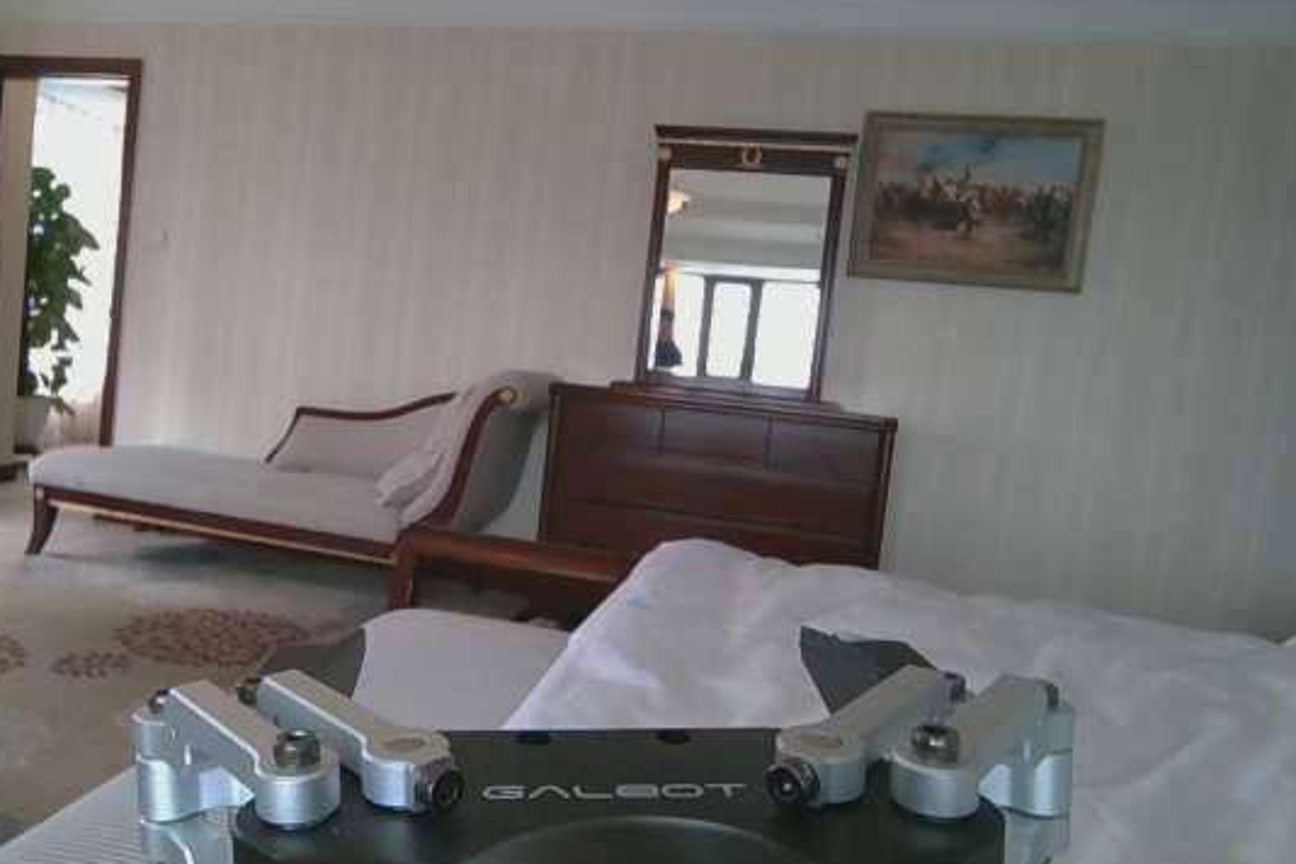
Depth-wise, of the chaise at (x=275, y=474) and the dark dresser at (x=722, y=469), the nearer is the dark dresser.
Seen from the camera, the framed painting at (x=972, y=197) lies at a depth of 11 feet.
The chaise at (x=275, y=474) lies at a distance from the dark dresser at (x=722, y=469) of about 6 feet.
